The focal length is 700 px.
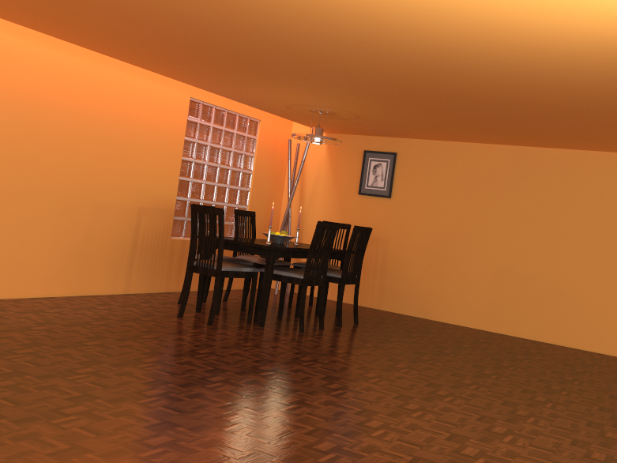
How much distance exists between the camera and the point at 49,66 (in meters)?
4.87

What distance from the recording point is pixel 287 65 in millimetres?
4216

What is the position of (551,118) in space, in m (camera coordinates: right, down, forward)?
(1.68, -0.78, 4.75)

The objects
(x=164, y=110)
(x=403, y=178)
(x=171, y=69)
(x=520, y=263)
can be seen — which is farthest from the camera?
(x=403, y=178)

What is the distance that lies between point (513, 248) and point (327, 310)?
1780 mm

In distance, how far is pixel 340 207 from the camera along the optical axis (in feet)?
23.6

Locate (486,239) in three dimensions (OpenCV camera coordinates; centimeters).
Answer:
(164, 7, 641)

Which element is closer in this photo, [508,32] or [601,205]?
[508,32]

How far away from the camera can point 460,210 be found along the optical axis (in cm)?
655

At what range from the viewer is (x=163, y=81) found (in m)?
5.82

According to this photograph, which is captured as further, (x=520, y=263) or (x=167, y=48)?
(x=520, y=263)

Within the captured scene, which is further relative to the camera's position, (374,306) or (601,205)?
(374,306)

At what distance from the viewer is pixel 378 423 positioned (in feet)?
9.76

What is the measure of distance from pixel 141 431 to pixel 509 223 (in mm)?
4567

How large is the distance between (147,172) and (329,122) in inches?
69.4

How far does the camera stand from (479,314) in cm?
641

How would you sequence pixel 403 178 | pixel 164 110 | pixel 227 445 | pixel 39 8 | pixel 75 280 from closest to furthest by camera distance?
pixel 227 445 < pixel 39 8 < pixel 75 280 < pixel 164 110 < pixel 403 178

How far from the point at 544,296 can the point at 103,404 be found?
4.42 meters

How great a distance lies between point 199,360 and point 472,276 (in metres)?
3.46

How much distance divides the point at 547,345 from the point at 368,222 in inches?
82.7

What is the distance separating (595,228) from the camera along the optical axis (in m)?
5.93

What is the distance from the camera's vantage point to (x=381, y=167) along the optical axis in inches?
274

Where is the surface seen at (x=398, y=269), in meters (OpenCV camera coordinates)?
(0.88, 0.37, 6.85)
